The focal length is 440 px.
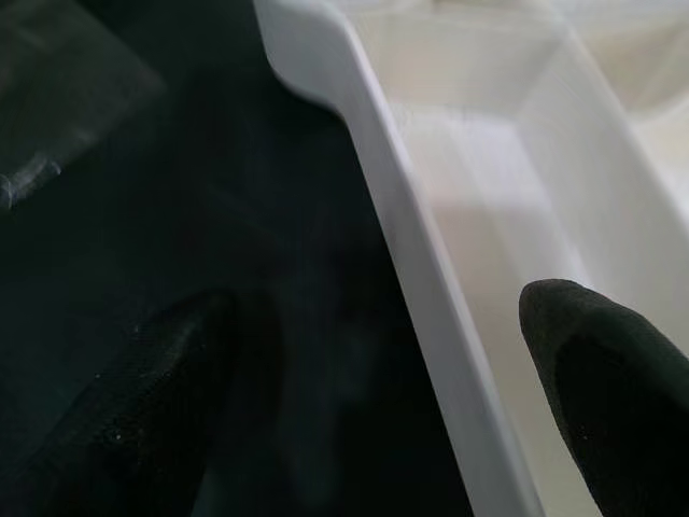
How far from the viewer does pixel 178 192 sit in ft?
0.433

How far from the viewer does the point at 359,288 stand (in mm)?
129

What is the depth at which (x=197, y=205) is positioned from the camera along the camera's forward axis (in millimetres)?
132

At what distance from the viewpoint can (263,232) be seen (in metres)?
0.132

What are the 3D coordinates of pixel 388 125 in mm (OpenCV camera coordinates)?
(10, -30, 100)

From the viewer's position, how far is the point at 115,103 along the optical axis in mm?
139

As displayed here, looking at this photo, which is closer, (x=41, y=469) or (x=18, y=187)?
(x=41, y=469)

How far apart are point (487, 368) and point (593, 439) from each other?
0.065ft

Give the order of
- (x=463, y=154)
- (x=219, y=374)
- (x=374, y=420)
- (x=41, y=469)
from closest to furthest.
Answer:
(x=41, y=469)
(x=219, y=374)
(x=374, y=420)
(x=463, y=154)

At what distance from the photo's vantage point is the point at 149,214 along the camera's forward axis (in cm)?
12.6

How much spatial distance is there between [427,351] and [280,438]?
0.145 ft

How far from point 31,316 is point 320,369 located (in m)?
0.073

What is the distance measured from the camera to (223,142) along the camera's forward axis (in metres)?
0.142

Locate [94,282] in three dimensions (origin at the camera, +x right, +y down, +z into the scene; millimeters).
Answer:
(-66, 7, 115)

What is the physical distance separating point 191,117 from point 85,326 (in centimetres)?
7.3

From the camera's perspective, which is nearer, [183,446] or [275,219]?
[183,446]

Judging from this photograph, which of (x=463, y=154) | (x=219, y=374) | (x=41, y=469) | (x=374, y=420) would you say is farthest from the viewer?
(x=463, y=154)

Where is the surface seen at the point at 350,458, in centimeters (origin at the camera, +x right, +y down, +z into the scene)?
(0.1, 5.2, 11.1)

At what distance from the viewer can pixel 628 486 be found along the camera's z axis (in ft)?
0.219

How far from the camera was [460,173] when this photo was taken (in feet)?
0.538

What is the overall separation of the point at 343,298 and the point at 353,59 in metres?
0.064

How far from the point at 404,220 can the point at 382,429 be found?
2.15 inches

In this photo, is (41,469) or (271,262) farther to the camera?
(271,262)
